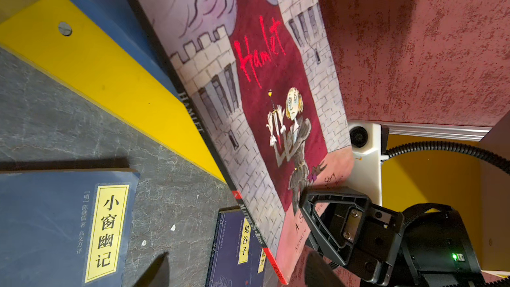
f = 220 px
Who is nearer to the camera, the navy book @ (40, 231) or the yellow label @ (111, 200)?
Pretty sure it's the navy book.
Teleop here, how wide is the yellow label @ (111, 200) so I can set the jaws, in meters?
It measures about 0.029 meters.
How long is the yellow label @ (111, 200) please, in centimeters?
About 9.3 centimeters.
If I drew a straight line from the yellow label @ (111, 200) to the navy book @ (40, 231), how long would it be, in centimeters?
They're about 5.8 centimeters apart.
